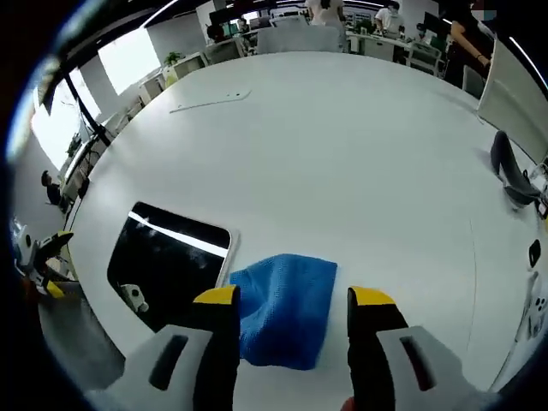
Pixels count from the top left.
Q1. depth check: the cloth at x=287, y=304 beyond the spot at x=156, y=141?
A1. No.

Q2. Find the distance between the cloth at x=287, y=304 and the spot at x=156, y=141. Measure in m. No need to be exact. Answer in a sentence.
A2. The Euclidean distance from the cloth at x=287, y=304 to the spot at x=156, y=141 measures 0.47 m.

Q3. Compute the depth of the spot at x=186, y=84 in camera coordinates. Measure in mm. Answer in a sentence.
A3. The distance between the lens and the spot at x=186, y=84 is 635 mm.

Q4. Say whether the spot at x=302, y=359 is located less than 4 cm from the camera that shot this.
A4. No.

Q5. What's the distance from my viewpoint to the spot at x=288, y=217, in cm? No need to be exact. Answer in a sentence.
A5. The camera sees the spot at x=288, y=217 at a depth of 20 cm.

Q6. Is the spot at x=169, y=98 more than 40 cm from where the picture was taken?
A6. Yes.

